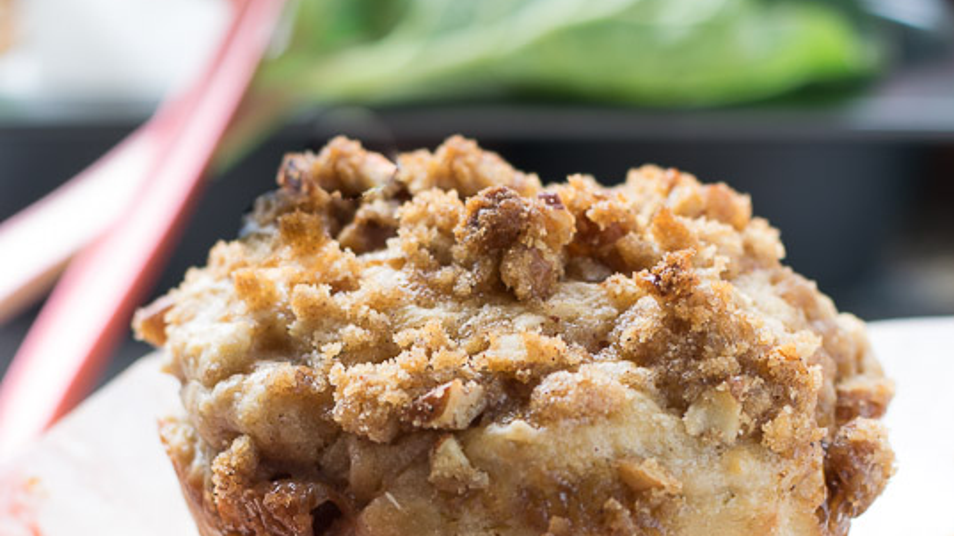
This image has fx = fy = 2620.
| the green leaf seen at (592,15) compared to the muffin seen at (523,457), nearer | the muffin |
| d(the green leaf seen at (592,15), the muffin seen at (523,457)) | 28.8 centimetres |
